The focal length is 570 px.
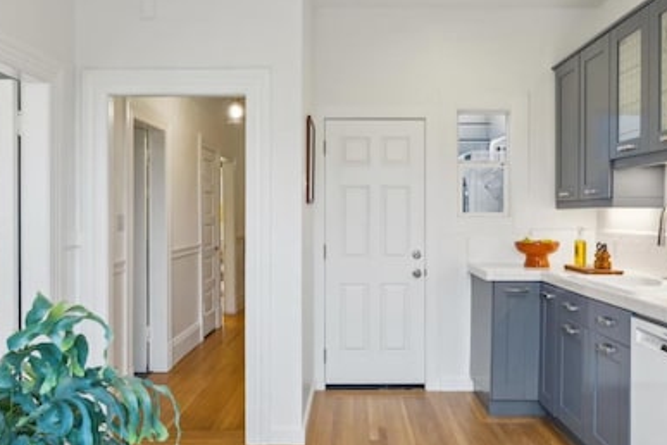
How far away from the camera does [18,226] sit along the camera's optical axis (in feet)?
10.1

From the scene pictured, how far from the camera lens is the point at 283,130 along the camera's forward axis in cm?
327

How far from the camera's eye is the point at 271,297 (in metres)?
3.29

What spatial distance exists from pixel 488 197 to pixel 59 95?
2.86 meters

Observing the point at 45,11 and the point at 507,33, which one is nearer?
the point at 45,11

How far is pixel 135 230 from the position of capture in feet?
15.7

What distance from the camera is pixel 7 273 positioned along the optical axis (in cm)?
304

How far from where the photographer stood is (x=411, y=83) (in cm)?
419

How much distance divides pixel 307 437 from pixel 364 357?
980 mm

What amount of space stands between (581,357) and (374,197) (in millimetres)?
1884

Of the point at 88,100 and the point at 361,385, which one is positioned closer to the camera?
the point at 88,100

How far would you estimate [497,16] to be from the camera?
4.14 meters

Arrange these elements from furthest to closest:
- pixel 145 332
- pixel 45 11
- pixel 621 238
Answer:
1. pixel 145 332
2. pixel 621 238
3. pixel 45 11

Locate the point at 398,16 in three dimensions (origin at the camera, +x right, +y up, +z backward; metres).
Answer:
(0.49, 1.52, -4.19)

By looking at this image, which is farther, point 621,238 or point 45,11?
point 621,238

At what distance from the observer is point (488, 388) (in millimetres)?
3656

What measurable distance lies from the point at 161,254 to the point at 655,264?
12.4 feet

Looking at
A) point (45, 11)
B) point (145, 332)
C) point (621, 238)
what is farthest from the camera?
point (145, 332)

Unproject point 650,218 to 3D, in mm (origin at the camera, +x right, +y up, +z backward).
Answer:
(1982, 27, -3387)

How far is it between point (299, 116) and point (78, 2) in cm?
141

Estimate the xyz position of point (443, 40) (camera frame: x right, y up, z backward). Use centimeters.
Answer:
(83, 135, -417)

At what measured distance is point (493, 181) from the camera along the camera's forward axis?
13.9ft

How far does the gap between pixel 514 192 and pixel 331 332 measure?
1710mm
